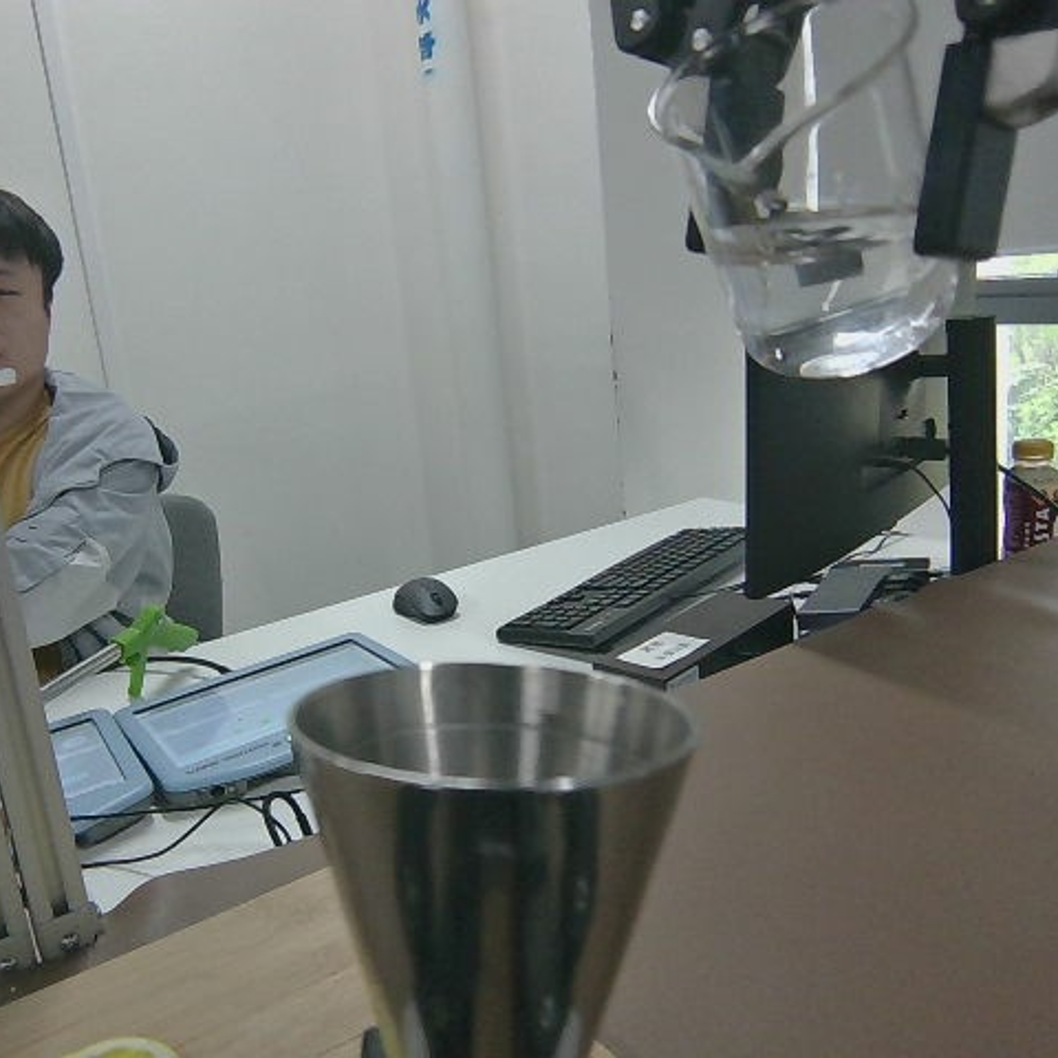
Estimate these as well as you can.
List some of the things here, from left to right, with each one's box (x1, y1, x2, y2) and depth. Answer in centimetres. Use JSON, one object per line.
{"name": "green plastic object", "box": [112, 606, 198, 699], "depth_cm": 114.6}
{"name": "silver metal cup", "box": [291, 663, 697, 1058], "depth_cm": 19.1}
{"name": "black computer mouse", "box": [392, 577, 458, 624], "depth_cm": 131.6}
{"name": "black keyboard", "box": [496, 527, 745, 652], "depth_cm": 117.8}
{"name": "black box", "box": [593, 591, 794, 690], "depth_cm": 98.3}
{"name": "black computer monitor", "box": [745, 317, 998, 597], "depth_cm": 92.4}

